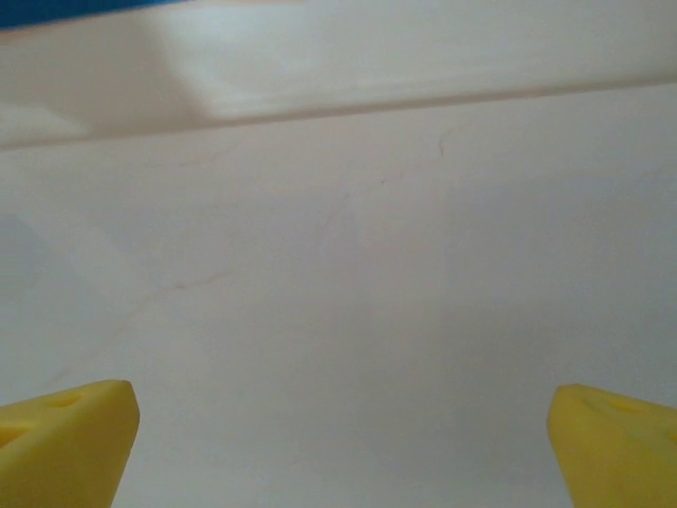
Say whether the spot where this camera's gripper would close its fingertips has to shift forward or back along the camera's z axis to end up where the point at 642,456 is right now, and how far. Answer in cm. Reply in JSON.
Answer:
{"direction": "back", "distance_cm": 2.7}

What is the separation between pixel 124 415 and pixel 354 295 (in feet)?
0.68

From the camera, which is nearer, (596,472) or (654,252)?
(596,472)

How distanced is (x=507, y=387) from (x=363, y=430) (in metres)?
0.08

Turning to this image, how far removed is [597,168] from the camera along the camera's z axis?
0.33 meters

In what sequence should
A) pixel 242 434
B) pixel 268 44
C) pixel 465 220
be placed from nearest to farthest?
1. pixel 242 434
2. pixel 465 220
3. pixel 268 44

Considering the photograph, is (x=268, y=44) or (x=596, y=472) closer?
(x=596, y=472)

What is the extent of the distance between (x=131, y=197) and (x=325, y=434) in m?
0.32

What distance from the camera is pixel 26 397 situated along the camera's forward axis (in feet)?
0.91

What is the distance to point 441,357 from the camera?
0.25m

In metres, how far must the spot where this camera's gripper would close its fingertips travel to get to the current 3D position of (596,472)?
0.05

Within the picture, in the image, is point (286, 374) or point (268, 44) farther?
point (268, 44)

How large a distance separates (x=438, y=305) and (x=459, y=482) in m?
0.10

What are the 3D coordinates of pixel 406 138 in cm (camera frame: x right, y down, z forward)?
(6.8, -11.2, 40.3)

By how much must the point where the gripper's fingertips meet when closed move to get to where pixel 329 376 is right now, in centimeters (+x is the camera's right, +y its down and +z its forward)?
(-0.6, 4.1, 15.8)

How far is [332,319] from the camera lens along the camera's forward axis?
280 mm

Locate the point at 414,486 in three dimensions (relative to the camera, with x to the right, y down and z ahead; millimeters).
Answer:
(39, 115, 205)

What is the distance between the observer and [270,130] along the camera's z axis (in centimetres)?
45.6

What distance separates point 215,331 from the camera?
289 mm

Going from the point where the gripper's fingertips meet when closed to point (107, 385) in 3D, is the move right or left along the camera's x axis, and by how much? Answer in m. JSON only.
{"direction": "left", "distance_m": 0.049}

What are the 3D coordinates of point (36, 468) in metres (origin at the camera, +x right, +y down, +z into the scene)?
(-0.048, 0.034, 0.066)

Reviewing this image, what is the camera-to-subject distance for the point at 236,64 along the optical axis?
0.45 metres

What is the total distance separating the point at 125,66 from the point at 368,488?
1.603 feet

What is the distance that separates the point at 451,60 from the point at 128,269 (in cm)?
36.9

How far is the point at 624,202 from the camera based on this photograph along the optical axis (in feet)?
0.99

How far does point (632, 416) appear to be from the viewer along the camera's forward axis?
0.07 meters

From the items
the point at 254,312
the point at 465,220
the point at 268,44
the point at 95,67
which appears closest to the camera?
the point at 254,312
